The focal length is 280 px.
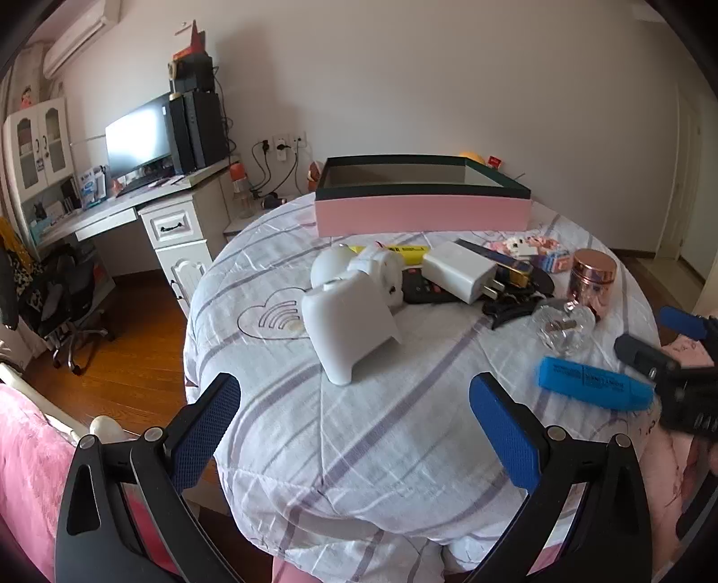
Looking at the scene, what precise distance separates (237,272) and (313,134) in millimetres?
1221

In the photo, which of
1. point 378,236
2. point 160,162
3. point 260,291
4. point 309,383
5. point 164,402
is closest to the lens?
point 309,383

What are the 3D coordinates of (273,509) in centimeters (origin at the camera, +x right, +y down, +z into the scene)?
(-4.3, 11.8, 11.4)

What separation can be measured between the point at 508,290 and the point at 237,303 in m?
0.228

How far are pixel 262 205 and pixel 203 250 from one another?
1.308ft

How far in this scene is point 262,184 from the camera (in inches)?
52.75

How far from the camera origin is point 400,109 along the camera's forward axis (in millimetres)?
1132

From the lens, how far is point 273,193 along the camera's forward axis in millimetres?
1329

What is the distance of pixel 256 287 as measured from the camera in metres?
0.241

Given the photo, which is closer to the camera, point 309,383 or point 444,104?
point 309,383

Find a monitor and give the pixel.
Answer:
[137, 137]

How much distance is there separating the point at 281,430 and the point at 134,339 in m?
1.593

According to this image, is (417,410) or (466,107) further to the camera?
(466,107)

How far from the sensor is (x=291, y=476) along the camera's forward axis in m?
0.119

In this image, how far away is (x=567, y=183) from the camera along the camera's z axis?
130.0 cm

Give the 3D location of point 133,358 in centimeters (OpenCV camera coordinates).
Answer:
(-113.5, 32.9, 108.0)

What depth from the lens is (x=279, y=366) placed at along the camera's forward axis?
6.69 inches

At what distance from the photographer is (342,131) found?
3.939 feet
